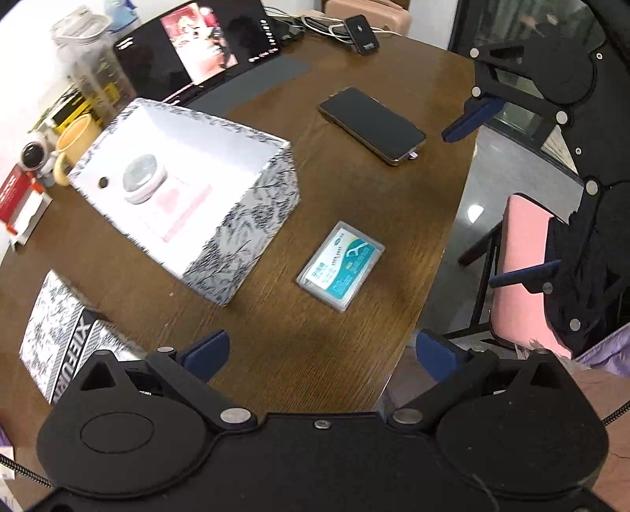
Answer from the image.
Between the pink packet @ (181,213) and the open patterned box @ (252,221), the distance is 131 millimeters.
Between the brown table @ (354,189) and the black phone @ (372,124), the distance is 110 millimeters.
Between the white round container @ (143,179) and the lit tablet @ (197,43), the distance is 260 millimeters.
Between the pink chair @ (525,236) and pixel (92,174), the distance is 910 millimeters.
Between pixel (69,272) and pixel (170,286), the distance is 211 millimeters.
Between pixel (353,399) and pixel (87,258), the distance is 410 millimeters.
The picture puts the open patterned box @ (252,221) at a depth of 272 millimeters.
